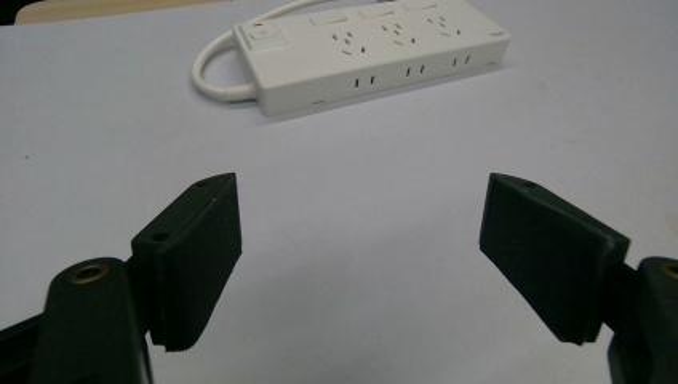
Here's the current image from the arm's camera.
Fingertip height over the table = 3.0 in
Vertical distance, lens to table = 6.5 in
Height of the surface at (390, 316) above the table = 0.0 in
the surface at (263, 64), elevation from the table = 0.9 in
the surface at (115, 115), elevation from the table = 0.0 in
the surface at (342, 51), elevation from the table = 1.0 in
